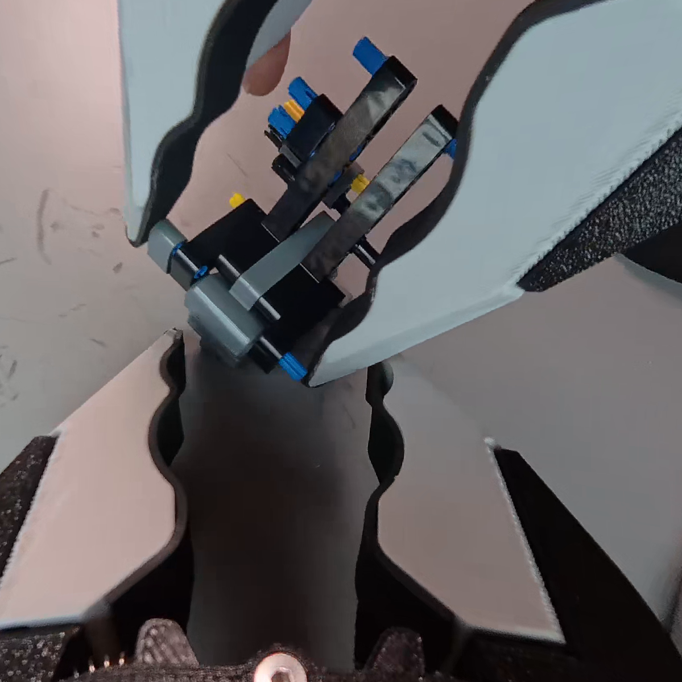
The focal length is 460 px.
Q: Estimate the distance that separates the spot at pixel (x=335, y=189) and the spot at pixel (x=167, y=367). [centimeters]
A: That's roughly 6.5 cm.
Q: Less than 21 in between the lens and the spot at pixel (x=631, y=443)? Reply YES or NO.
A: YES
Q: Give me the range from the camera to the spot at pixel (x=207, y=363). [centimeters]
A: Roughly 15.1 cm.
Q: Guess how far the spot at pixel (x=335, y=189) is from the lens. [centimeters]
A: Close to 12.9 cm.
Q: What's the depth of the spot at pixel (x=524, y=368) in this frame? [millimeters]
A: I'd estimate 209 mm.
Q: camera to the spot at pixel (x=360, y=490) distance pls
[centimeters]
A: It's roughly 15.8 cm from the lens.
